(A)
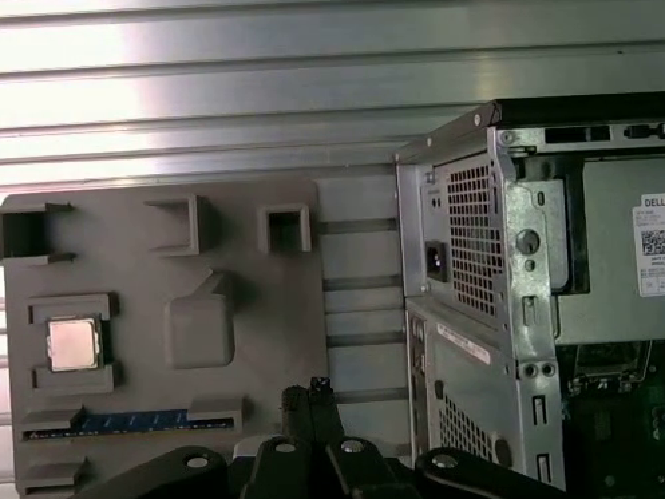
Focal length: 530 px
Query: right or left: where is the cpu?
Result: left
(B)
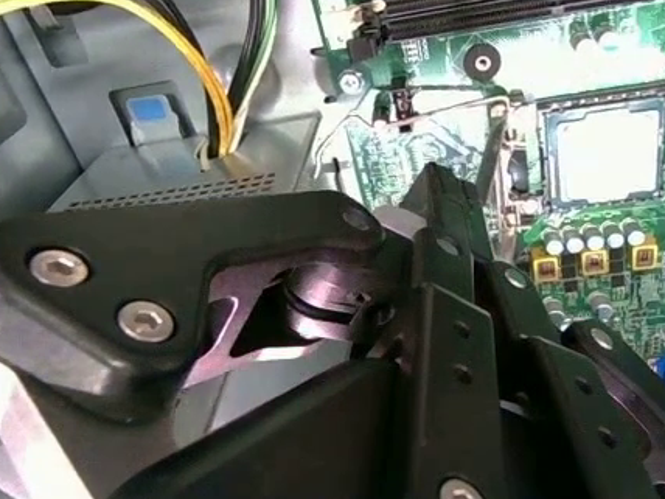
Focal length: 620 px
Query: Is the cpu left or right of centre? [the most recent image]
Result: right
